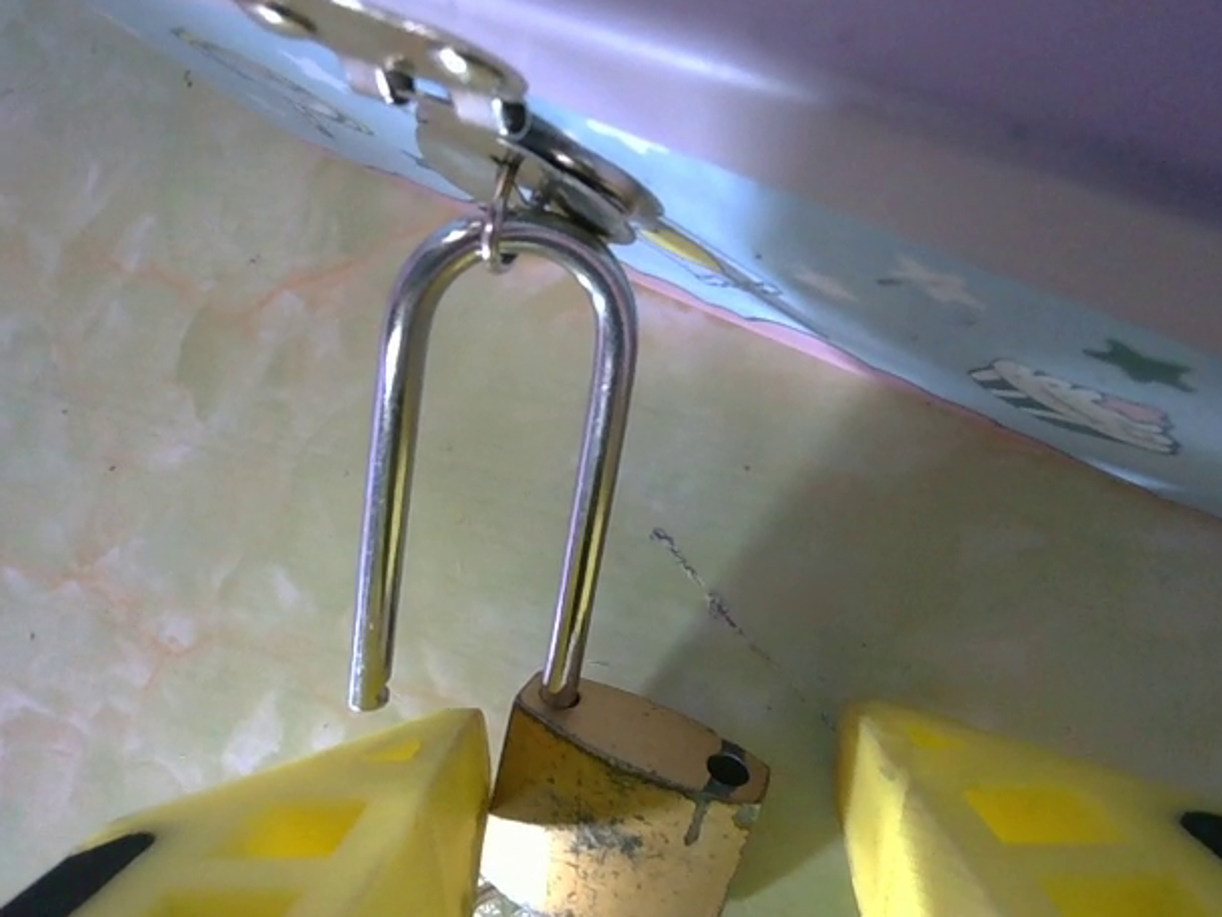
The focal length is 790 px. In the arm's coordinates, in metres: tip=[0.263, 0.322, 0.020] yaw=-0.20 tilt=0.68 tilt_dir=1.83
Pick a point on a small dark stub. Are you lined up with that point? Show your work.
Small dark stub: at (724, 771)
Going straight down, the gripper lands at: (663, 742)
Offset right in the picture: about 0.007 m
Offset up in the picture: about -0.003 m
Picture right, in the arm's axes = (cos(yaw), sin(yaw)) = (cos(-0.20), sin(-0.20)) = (0.980, -0.199)
Picture up, in the arm's axes = (-sin(yaw), cos(yaw)) = (0.199, 0.980)
Move = offset right * picture right + offset up * picture up = 0.007 * (0.980, -0.199) + (-0.003) * (0.199, 0.980) = (0.006, -0.004) m
New position = tip + move = (0.263, 0.322) + (0.006, -0.004) = (0.269, 0.318) m
Length of the move = sqrt(0.006^2 + (-0.004)^2) = 0.007 m
Lined up (within 0.02 m)? 0.007 < 0.02, so yes
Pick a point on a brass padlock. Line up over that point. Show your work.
Brass padlock: at (614, 785)
Going straight down, the gripper lands at: (663, 742)
Offset right in the picture: about -0.003 m
Offset up in the picture: about -0.003 m
Picture right, in the arm's axes = (cos(yaw), sin(yaw)) = (cos(-0.20), sin(-0.20)) = (0.980, -0.199)
Picture up, in the arm's axes = (-sin(yaw), cos(yaw)) = (0.199, 0.980)
Move = offset right * picture right + offset up * picture up = -0.003 * (0.980, -0.199) + (-0.003) * (0.199, 0.980) = (-0.004, -0.002) m
New position = tip + move = (0.263, 0.322) + (-0.004, -0.002) = (0.259, 0.320) m
Length of the move = sqrt((-0.004)^2 + (-0.002)^2) = 0.004 m
Already lined up (within 0.02 m)? 0.004 < 0.02, so yes
